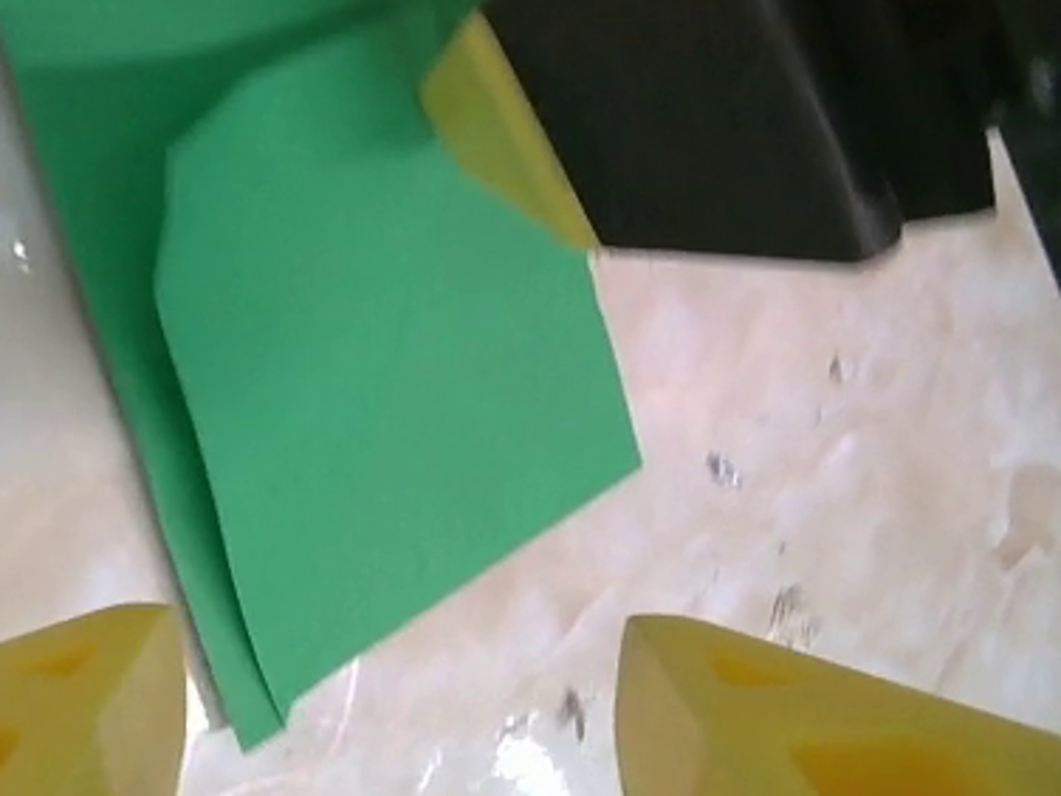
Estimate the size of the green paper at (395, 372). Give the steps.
True size ≈ 9.0 cm
Endpoints: (305, 52), (455, 585)
Size in the image = √((455 − 305)² + (585 − 52)²) = 554 px
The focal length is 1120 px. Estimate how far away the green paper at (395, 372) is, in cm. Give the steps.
Distance = focal length × true size ÷ size in the image = 1120 × 9.0 ÷ 554 = 18.2 cm
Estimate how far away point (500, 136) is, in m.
0.138
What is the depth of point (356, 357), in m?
0.174
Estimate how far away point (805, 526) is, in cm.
24.1
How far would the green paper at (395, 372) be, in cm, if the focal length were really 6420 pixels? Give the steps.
Distance = focal length × true size ÷ size in the image = 6420 × 9.0 ÷ 554 = 104.3 cm
